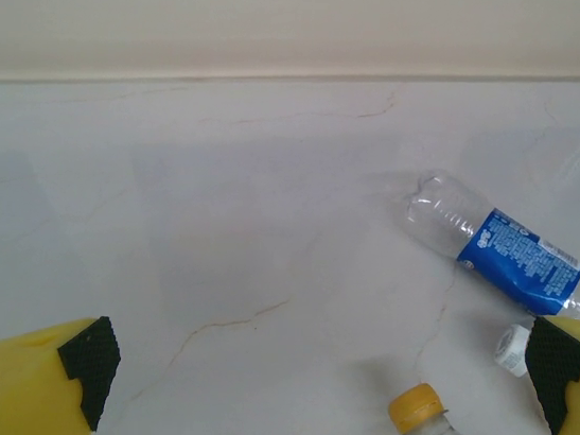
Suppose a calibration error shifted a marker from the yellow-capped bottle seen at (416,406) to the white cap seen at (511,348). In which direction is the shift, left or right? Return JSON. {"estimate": "right"}
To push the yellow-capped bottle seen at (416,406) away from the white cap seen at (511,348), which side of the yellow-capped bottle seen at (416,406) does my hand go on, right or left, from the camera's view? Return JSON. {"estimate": "right"}
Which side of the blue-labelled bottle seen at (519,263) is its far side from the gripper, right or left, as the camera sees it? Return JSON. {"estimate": "right"}
